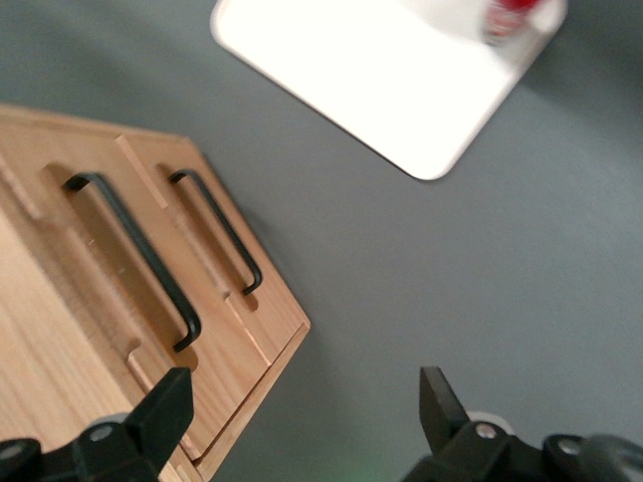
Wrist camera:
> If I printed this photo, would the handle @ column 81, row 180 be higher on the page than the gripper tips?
Yes
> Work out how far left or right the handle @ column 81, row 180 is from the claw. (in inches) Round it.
8 inches to the left
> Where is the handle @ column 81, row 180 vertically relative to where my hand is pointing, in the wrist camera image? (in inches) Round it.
3 inches up
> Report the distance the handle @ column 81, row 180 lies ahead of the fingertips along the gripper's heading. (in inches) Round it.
Approx. 7 inches
